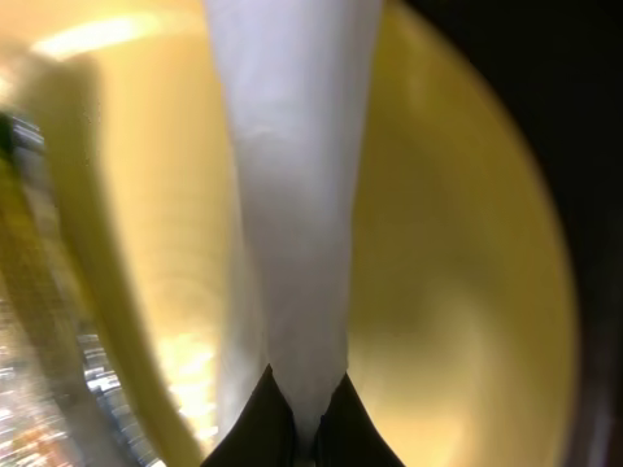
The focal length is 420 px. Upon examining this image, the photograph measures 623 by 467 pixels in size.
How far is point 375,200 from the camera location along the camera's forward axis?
10.8 cm

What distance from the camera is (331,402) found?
2.71 inches

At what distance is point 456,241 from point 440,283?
11mm

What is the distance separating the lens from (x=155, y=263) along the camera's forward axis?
4.31 inches

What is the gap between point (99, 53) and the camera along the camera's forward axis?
102mm

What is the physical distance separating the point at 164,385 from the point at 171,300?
23 mm

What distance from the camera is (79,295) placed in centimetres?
10.5

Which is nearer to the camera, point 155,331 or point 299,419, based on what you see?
point 299,419

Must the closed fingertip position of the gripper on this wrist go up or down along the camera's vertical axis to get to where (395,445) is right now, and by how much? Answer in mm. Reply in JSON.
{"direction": "down", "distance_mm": 21}

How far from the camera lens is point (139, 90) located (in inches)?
4.11

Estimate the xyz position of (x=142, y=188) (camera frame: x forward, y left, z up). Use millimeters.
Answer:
(107, 44, 12)

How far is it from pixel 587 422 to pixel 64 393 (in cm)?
13.2

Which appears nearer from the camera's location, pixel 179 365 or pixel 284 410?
pixel 284 410

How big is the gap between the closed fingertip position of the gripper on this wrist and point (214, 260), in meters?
0.04

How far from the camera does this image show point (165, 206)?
0.11 metres

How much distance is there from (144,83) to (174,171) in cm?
2.3

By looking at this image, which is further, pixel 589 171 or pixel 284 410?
pixel 589 171

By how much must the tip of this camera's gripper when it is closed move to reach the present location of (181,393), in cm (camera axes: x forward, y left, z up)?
(1.6, 3.2, -0.8)

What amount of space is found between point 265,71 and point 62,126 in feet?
0.18

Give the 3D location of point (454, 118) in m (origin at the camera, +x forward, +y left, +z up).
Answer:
(0.103, -0.035, 0.028)

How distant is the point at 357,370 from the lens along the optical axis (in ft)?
0.36

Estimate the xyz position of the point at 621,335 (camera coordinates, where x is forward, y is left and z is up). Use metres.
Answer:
(0.110, -0.079, -0.026)

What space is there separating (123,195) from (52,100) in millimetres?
30

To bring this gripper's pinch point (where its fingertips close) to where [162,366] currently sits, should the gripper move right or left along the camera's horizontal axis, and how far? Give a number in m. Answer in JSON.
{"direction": "left", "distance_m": 0.037}

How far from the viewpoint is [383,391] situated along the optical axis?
109 mm
